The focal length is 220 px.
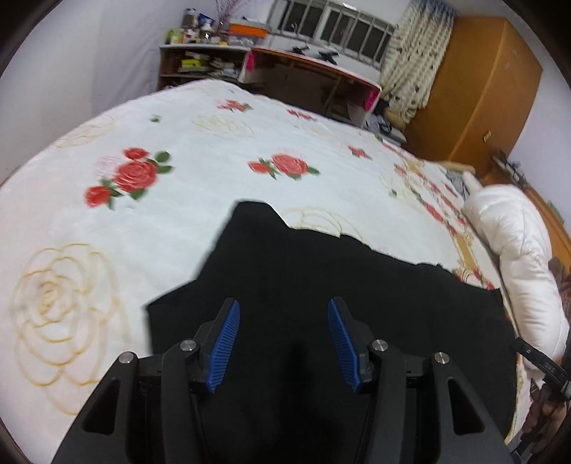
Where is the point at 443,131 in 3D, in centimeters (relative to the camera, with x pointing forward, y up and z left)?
(110.1, 82.4, -116.4)

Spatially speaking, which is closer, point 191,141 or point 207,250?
point 207,250

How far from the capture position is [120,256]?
7.98 inches

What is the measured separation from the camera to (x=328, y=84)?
4.569 ft

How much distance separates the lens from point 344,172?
1.782 ft

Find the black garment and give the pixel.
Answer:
(321, 285)

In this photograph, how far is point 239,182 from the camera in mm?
365

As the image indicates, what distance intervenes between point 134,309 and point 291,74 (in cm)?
173.0

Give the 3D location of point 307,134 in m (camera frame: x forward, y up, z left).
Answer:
(0.676, 0.379, -0.086)

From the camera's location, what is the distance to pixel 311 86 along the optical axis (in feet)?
4.682

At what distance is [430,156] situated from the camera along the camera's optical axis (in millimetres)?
1255

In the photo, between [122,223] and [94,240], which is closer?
[94,240]

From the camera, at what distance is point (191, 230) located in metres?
0.261

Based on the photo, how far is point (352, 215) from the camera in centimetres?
41.3

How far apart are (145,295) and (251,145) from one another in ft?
1.373

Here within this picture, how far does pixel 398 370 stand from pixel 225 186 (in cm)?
34.5

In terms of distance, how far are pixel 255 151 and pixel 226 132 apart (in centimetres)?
11.0

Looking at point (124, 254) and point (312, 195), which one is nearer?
point (124, 254)
